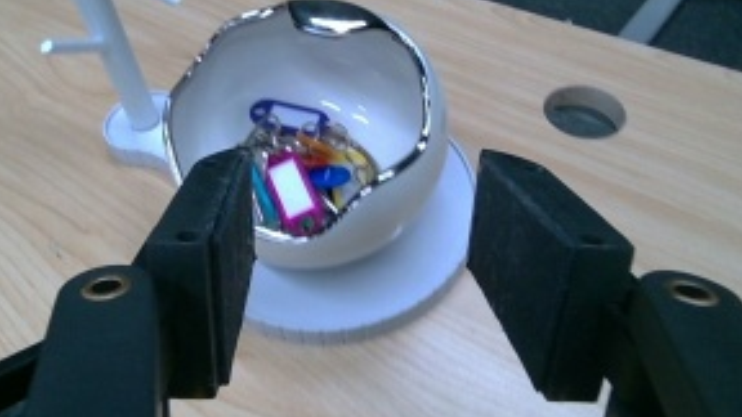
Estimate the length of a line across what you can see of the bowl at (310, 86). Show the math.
True span ≈ 13.5 cm
Edge pixels: (215, 33), (408, 220)
Span in the image = √((408 − 215)² + (220 − 33)²) = 269 px
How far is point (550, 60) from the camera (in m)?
0.39
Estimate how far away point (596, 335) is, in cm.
7.6
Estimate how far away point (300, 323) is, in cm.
27.3
